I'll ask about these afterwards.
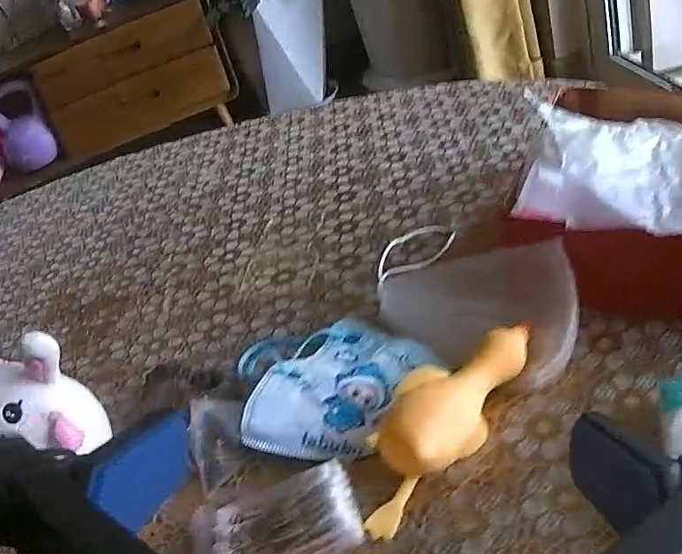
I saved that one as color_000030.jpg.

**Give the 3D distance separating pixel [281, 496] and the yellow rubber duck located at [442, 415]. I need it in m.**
0.089 m

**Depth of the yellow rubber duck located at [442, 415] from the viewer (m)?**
0.313 m

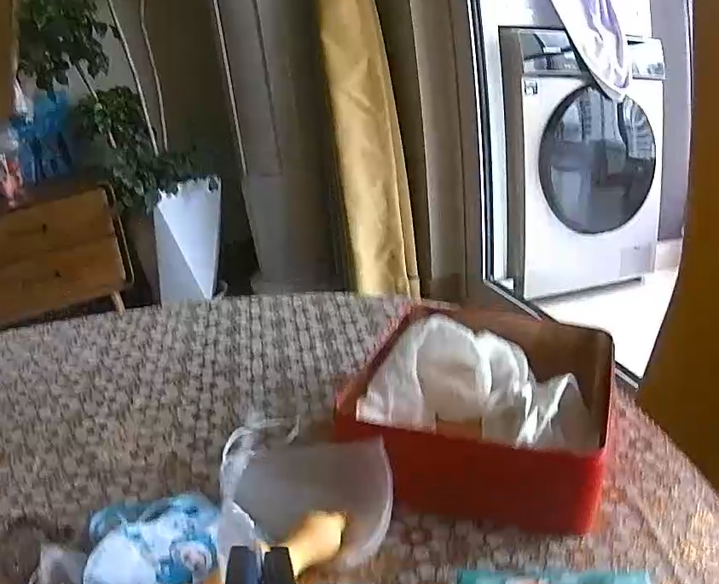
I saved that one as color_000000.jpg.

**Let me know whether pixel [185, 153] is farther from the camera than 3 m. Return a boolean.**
False

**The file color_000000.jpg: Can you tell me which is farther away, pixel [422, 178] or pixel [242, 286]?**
Pixel [242, 286]

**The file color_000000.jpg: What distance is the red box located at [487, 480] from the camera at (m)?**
0.373 m

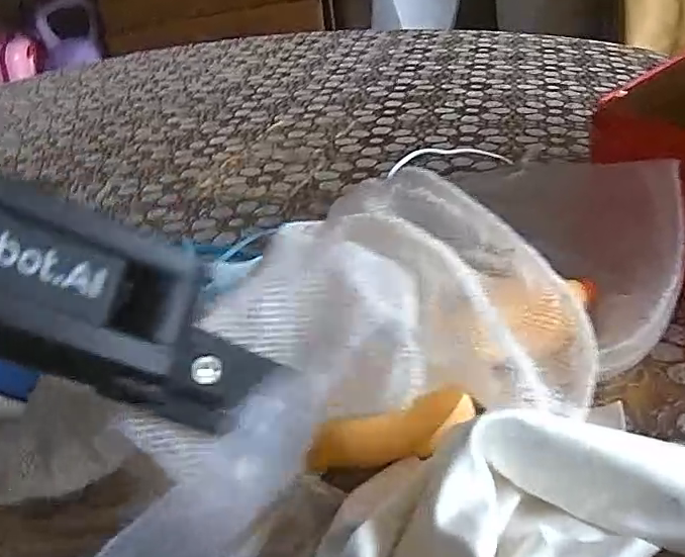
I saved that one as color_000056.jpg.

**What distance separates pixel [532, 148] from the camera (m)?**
0.408 m

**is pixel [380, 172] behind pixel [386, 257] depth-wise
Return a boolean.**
True

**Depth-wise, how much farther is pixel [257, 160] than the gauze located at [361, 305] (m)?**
0.247 m

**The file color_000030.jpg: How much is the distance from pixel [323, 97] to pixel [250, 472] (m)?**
1.669 m

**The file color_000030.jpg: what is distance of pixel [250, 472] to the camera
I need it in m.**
0.356 m

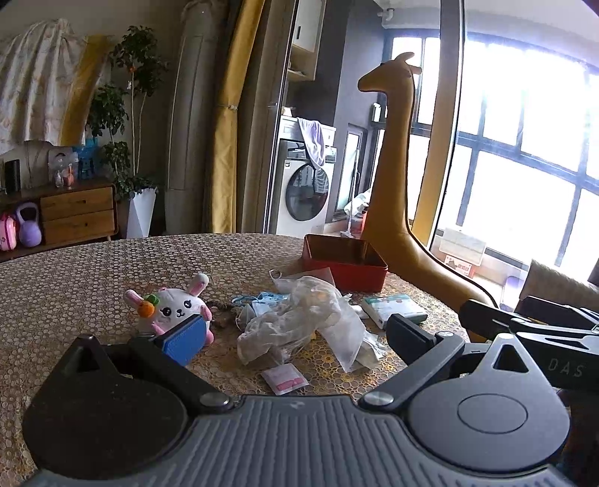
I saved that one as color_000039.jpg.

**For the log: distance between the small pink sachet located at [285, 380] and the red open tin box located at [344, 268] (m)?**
0.308 m

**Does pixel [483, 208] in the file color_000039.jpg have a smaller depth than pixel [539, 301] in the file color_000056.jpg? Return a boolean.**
False

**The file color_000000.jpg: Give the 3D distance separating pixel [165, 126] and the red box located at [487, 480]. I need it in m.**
1.717 m

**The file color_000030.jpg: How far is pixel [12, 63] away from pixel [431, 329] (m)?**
1.712 m

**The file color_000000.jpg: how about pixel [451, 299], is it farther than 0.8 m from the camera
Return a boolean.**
True

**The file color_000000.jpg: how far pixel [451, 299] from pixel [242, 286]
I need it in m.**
0.695 m

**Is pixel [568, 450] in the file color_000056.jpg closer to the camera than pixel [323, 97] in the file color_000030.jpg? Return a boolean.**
True

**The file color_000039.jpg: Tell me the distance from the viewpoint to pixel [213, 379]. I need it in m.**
0.335 m

